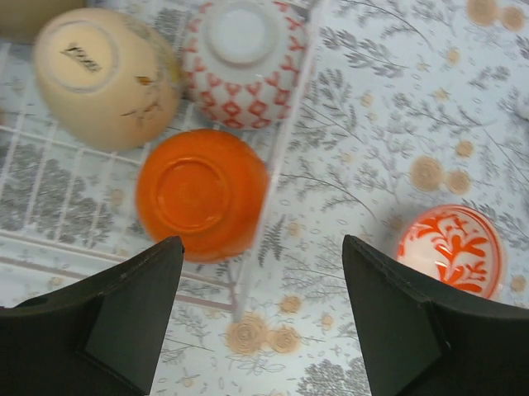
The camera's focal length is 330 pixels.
Query: How far to go forward till I'm level with the red-patterned white bowl @ (243,49)? Tell me briefly.
Result: 0.149 m in the pointing direction.
Query: lateral offset of the red-patterned white bowl @ (243,49) from the gripper fingers? Tell me briefly.
Result: 0.015 m to the left, roughly.
